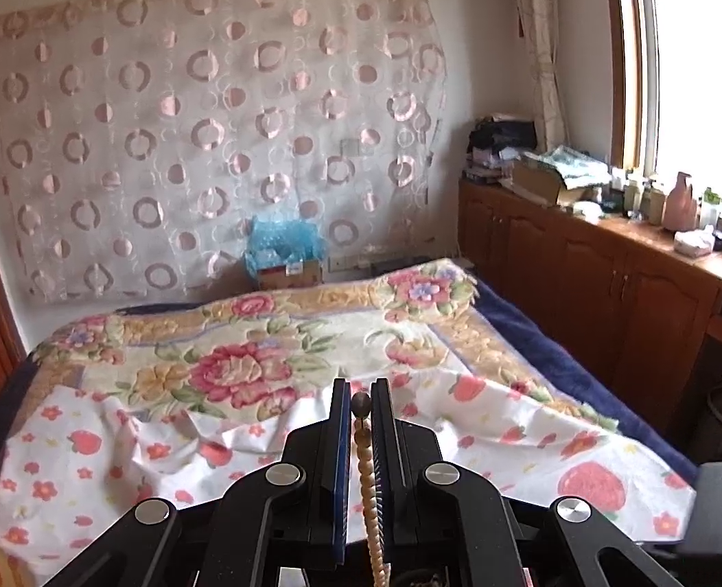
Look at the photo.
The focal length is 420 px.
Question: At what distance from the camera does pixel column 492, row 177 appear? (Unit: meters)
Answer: roughly 2.03 meters

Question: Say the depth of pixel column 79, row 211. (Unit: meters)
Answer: roughly 1.64 meters

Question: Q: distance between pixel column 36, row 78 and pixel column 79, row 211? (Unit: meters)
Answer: roughly 0.70 meters

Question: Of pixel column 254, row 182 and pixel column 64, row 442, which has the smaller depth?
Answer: pixel column 64, row 442

